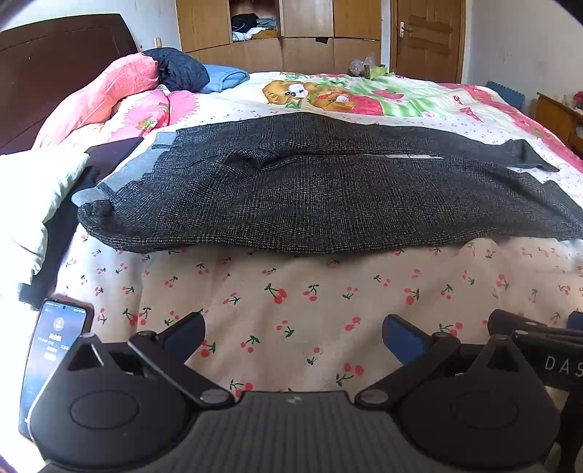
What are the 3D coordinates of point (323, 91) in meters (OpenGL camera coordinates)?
(0.083, 0.447, -0.645)

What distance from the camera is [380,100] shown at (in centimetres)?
57.4

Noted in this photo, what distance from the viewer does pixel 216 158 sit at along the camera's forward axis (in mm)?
289

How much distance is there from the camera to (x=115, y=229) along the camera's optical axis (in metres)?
0.24

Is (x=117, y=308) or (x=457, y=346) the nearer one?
(x=457, y=346)

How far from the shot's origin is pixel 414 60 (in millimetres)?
2067

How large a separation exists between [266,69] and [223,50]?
1.321 feet

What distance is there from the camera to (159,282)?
0.22 m

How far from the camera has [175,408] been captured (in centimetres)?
5.2

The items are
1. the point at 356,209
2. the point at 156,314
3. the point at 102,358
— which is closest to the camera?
the point at 102,358

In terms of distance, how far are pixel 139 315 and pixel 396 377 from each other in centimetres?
20.8

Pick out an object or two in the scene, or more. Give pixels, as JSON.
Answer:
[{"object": "white quilt", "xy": [32, 189]}, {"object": "phone", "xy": [50, 349]}]

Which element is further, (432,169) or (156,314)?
(432,169)

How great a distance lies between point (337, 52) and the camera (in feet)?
5.52

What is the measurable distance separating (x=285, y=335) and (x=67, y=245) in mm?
285

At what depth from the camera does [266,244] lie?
22.5 cm

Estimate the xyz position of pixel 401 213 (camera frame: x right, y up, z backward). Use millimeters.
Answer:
(111, 42, -260)

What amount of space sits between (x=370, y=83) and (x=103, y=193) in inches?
39.17
